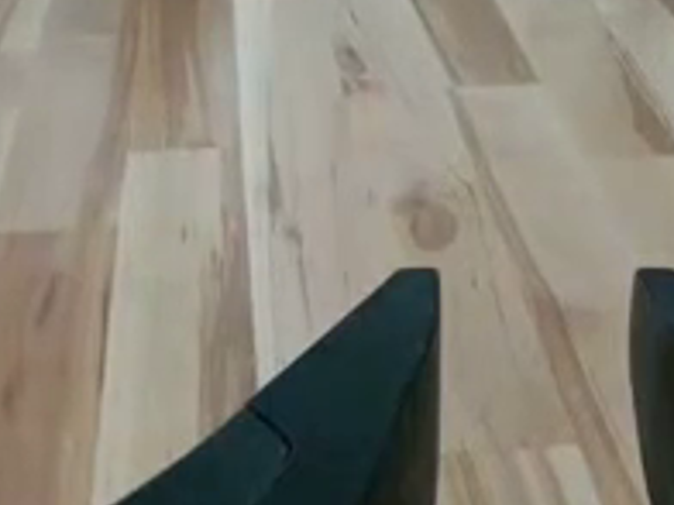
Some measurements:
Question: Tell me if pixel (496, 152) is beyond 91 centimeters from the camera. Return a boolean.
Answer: False

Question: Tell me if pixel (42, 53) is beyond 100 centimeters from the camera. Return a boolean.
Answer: False

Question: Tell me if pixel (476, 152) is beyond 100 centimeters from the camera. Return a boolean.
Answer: False

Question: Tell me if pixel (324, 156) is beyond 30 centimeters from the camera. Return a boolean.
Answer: True

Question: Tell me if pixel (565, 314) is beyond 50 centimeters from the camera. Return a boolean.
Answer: False

